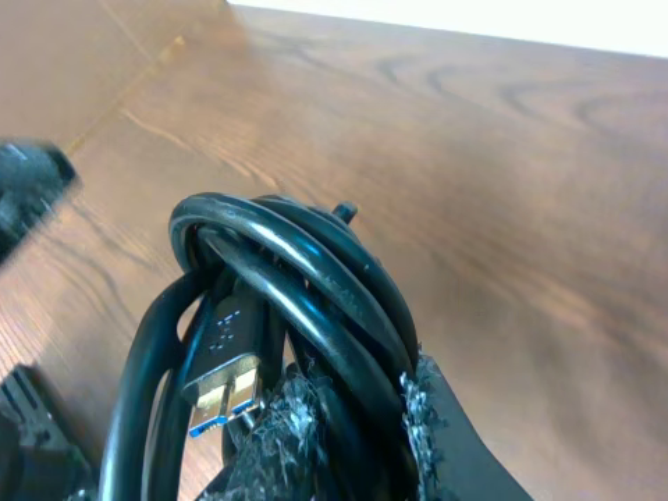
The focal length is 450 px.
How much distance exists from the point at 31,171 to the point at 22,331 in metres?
0.626

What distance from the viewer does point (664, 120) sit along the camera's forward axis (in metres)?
0.464

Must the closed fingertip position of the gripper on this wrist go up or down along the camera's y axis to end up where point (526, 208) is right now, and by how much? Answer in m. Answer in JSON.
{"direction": "up", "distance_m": 0.080}

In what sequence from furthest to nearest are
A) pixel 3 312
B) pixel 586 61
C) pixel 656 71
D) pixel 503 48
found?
pixel 3 312 → pixel 503 48 → pixel 586 61 → pixel 656 71

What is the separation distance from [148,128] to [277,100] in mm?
271

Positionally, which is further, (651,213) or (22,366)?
(22,366)

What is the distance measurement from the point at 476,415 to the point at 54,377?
53.6 cm

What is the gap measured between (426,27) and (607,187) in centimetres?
39.1

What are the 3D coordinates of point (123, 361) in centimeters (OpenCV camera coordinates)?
(-26.5, 13.9, 57.4)

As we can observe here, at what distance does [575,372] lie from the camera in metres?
0.380

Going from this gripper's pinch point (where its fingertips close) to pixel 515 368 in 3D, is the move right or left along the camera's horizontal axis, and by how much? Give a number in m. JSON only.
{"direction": "right", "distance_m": 0.160}

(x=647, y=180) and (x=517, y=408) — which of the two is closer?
(x=517, y=408)

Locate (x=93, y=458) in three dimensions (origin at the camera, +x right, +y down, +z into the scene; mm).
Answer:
(-272, 236, 518)

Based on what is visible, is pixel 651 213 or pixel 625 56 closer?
pixel 651 213

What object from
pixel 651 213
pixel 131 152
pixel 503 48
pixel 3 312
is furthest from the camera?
pixel 131 152

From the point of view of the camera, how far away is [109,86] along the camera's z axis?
2.990 ft

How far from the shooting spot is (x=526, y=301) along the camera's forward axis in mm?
425

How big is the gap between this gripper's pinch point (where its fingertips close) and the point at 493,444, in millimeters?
337

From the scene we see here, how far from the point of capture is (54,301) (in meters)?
0.682

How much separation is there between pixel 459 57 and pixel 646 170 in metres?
0.298

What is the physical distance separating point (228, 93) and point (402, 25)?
0.316 m

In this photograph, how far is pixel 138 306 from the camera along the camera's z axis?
24.12 inches

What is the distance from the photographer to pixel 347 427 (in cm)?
7.3

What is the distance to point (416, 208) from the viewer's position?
0.526 m

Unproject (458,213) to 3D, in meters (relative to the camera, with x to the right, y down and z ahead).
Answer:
(0.140, -0.041, 0.501)

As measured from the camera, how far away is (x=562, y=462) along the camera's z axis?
1.152 ft

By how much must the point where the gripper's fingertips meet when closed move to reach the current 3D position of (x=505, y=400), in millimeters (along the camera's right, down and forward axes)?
(148, 96, 294)
